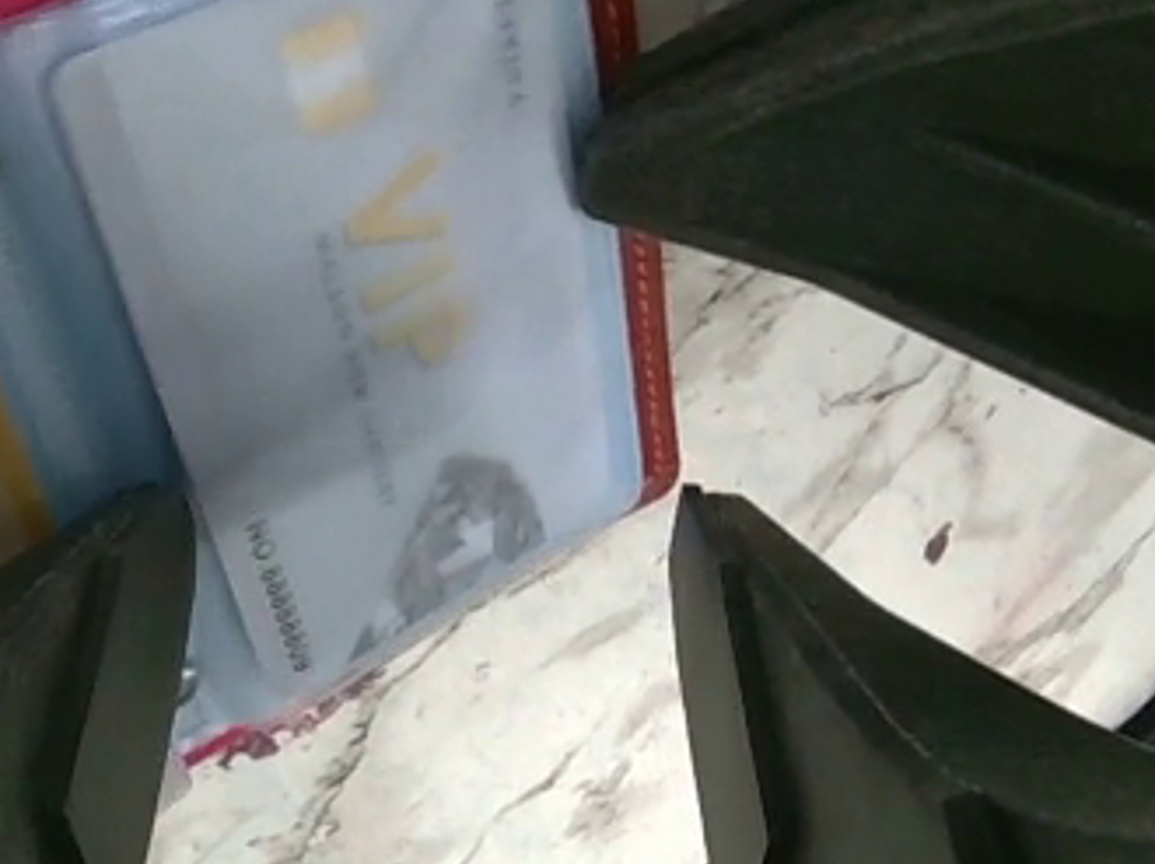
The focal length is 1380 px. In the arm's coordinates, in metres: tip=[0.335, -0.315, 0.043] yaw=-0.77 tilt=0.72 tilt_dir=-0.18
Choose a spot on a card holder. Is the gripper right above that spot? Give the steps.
Card holder: pixel (180, 190)
Spot straight below the gripper: (352, 457)
Offset right in the image ≈ -0.017 m
Offset up in the image ≈ 0.036 m
Image right, in the arm's axes = (cos(yaw), sin(yaw)) = (cos(-0.77), sin(-0.77)) = (0.718, -0.696)
Image up, in the arm's axes = (-sin(yaw), cos(yaw)) = (0.696, 0.718)
Move = offset right · image right + offset up · image up = -0.017 · (0.718, -0.696) + 0.036 · (0.696, 0.718) = (0.013, 0.038) m
Goal = tip + move = (0.335, -0.315) + (0.013, 0.038) = (0.348, -0.277) m
Distance to move = √(0.013² + 0.038²) = 0.040 m
Lined up (within 0.02 m)? 0.040 ≥ 0.02, so no
